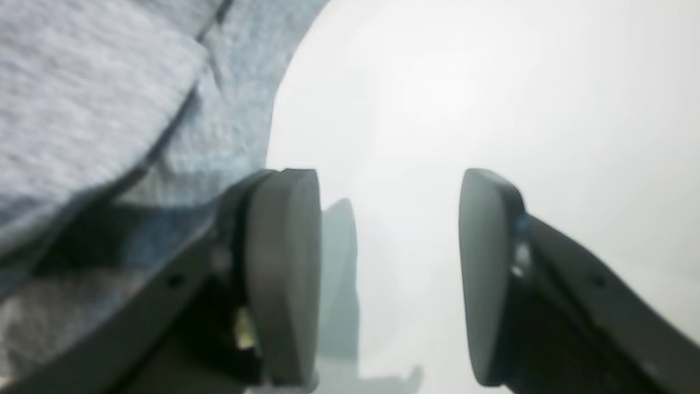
Q: Work out which of the surface at 524,57 and the surface at 228,115 is closer to the camera.
A: The surface at 228,115
Q: What distance separates the surface at 390,50 from the camera?
A: 7.4 inches
Q: Is the surface at 179,177 nearer the camera than the surface at 453,348, or is it the reverse?
A: The surface at 179,177
Q: Report the depth value at the surface at 308,51.
A: 7.1 inches
